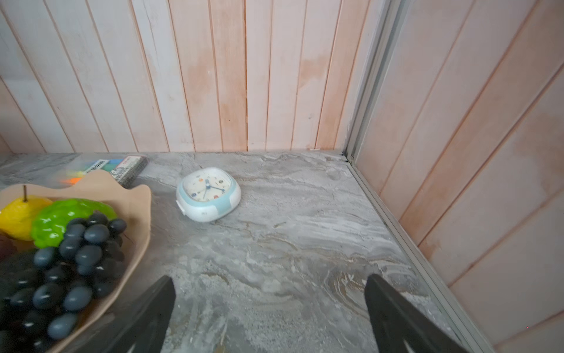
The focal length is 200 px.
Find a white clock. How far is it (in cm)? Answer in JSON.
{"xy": [209, 194], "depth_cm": 33.0}
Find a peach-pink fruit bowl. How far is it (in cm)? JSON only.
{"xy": [138, 210], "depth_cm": 27.1}
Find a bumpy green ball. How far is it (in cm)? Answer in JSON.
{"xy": [60, 218], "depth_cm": 22.1}
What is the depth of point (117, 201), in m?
0.294
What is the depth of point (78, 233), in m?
0.200
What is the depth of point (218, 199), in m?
0.311
